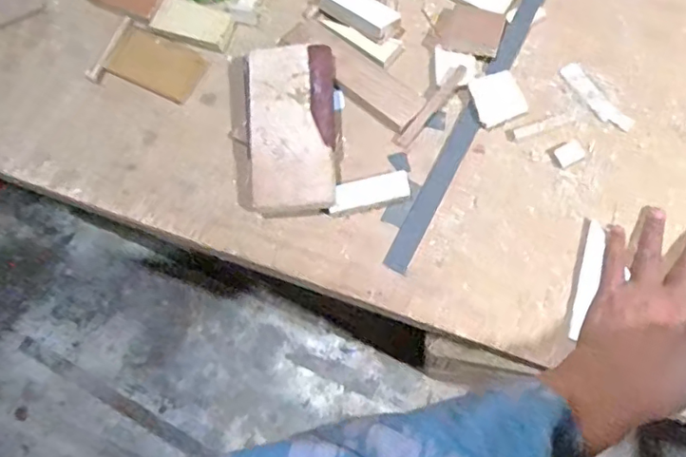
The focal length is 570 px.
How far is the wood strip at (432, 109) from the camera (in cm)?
52.3
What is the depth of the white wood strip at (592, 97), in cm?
52.5
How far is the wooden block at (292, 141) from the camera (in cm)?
50.6
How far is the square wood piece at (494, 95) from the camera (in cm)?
51.9
